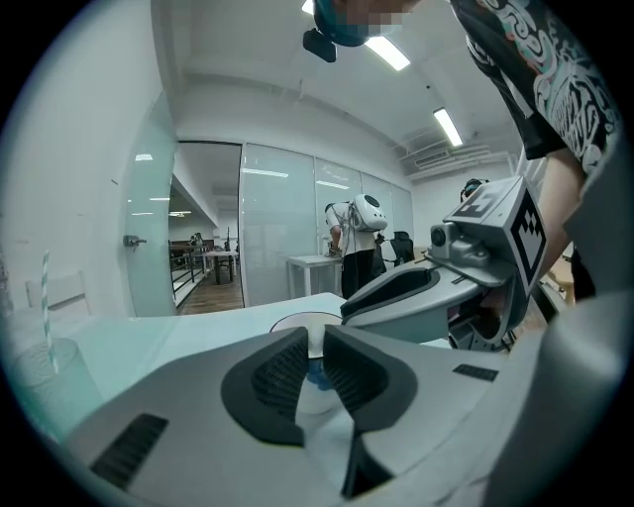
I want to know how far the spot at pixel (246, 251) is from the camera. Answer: 1.68 m
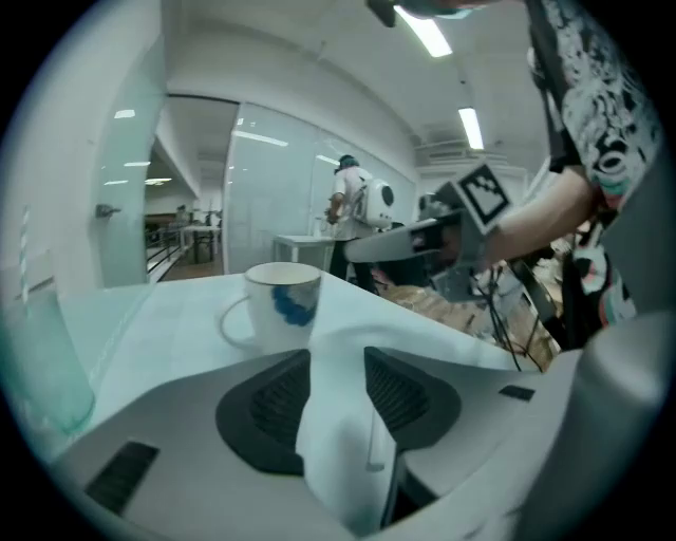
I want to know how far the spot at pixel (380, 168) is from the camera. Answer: 2.75 m
